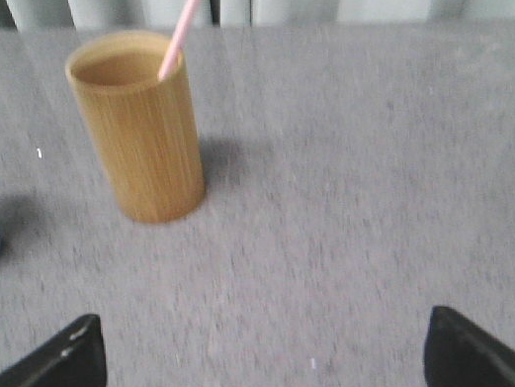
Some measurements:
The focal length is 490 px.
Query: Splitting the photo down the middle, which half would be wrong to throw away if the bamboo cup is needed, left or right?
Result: left
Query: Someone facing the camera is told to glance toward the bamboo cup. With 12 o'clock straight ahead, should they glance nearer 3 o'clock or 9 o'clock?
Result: 3 o'clock
